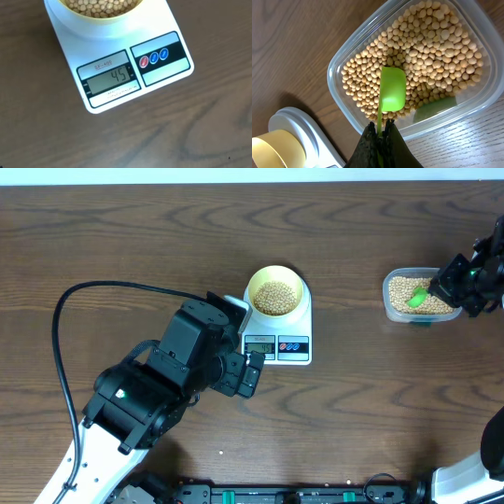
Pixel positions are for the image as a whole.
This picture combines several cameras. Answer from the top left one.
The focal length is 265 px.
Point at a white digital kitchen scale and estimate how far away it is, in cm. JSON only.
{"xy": [171, 78], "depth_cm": 34.2}
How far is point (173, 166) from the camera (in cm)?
33.7
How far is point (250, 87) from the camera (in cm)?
36.9
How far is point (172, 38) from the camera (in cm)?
34.6
